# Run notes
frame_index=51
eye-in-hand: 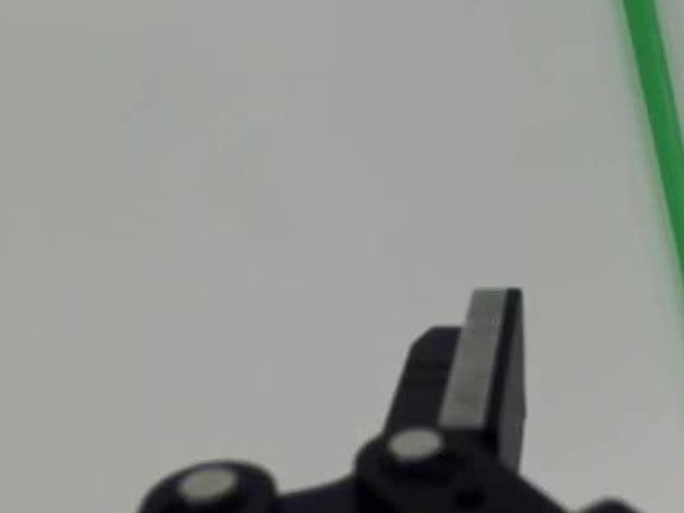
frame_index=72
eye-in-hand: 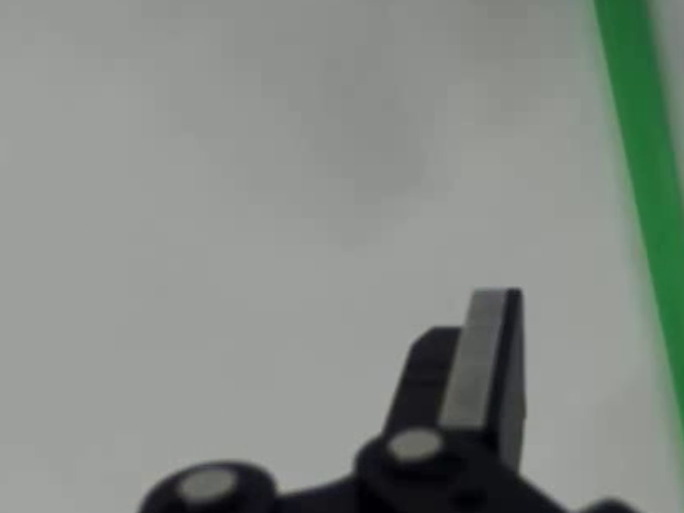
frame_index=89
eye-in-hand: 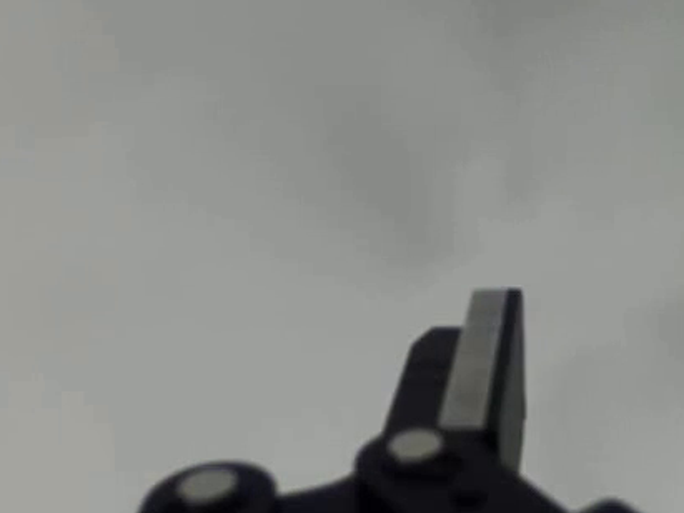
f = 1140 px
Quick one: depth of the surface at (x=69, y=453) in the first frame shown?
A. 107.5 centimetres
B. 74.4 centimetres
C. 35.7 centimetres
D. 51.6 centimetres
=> C. 35.7 centimetres
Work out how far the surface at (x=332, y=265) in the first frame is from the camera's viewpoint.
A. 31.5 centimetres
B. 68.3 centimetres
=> A. 31.5 centimetres
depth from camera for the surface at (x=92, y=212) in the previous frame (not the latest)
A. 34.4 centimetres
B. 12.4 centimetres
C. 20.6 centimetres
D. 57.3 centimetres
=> C. 20.6 centimetres
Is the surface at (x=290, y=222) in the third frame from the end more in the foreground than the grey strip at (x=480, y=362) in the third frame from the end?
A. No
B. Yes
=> A. No
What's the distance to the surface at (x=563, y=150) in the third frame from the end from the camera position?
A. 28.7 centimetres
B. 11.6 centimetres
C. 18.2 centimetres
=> A. 28.7 centimetres
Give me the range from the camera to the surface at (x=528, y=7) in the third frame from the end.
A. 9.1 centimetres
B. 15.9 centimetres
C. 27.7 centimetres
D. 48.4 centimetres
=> C. 27.7 centimetres
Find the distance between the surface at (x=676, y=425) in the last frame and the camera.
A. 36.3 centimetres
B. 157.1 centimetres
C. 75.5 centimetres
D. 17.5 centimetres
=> D. 17.5 centimetres
